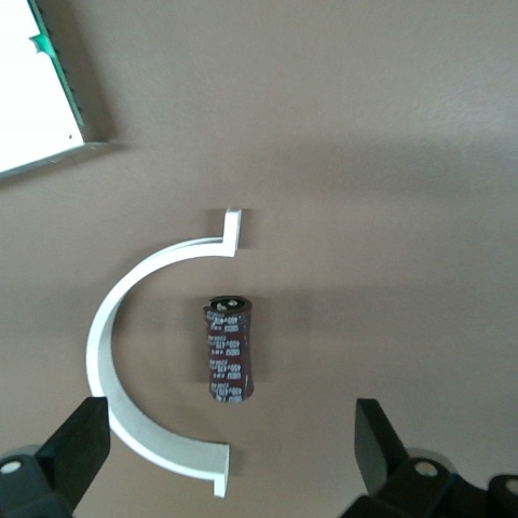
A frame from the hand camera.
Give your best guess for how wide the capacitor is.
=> 2.5 cm
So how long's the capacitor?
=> 6.6 cm
